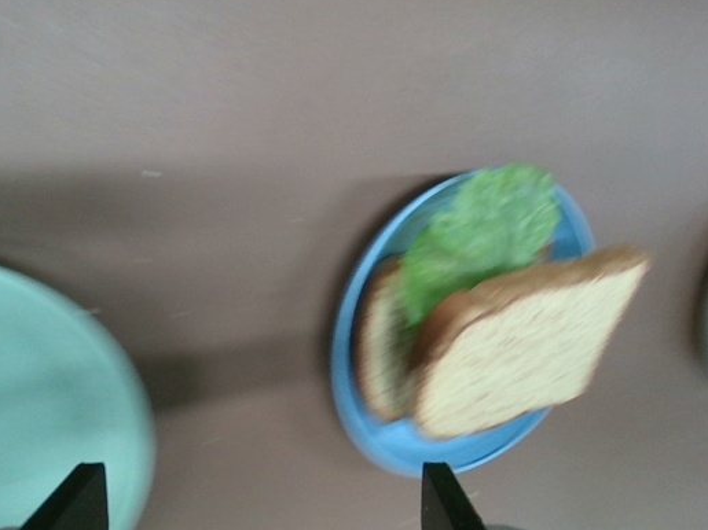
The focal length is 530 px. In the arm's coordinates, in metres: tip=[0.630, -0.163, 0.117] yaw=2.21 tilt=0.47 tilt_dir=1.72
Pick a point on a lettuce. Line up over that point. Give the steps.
Lettuce: at (483, 232)
Going straight down, the gripper lands at: (180, 331)
Offset right in the image ≈ 0.158 m
Offset up in the image ≈ 0.040 m
Image right, in the arm's axes = (cos(yaw), sin(yaw)) = (cos(2.21), sin(2.21)) = (-0.597, 0.803)
Image up, in the arm's axes = (-sin(yaw), cos(yaw)) = (-0.803, -0.597)
Move = offset right × image right + offset up × image up = 0.158 × (-0.597, 0.803) + 0.040 × (-0.803, -0.597) = (-0.126, 0.103) m
New position = tip + move = (0.630, -0.163) + (-0.126, 0.103) = (0.504, -0.060) m
Length of the move = √((-0.126)² + 0.103²) = 0.163 m
Lined up before moving (within 0.02 m)? 0.163 ≥ 0.02, so no
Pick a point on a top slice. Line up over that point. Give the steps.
Top slice: at (521, 343)
Going straight down, the gripper lands at: (180, 331)
Offset right in the image ≈ 0.160 m
Offset up in the image ≈ -0.012 m
Image right, in the arm's axes = (cos(yaw), sin(yaw)) = (cos(2.21), sin(2.21)) = (-0.597, 0.803)
Image up, in the arm's axes = (-sin(yaw), cos(yaw)) = (-0.803, -0.597)
Move = offset right × image right + offset up × image up = 0.160 × (-0.597, 0.803) + (-0.012) × (-0.803, -0.597) = (-0.086, 0.136) m
New position = tip + move = (0.630, -0.163) + (-0.086, 0.136) = (0.544, -0.027) m
Length of the move = √((-0.086)² + 0.136²) = 0.161 m
Lined up before moving (within 0.02 m)? 0.161 ≥ 0.02, so no
